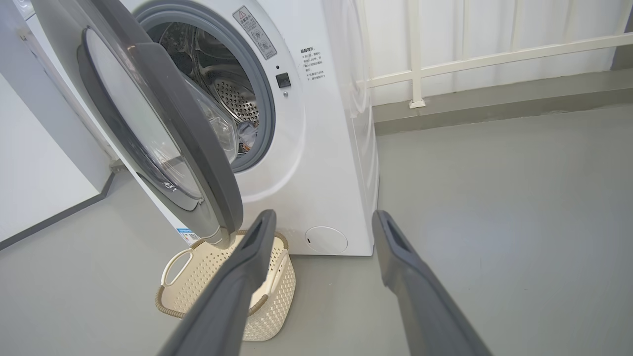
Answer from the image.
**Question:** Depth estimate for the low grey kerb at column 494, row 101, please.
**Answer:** 103.1 cm.

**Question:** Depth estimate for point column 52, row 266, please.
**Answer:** 95.7 cm.

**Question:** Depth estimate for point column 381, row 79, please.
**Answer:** 113.0 cm.

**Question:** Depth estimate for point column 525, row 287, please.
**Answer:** 45.2 cm.

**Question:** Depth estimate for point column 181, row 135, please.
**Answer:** 23.1 cm.

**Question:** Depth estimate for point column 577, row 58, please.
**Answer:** 98.3 cm.

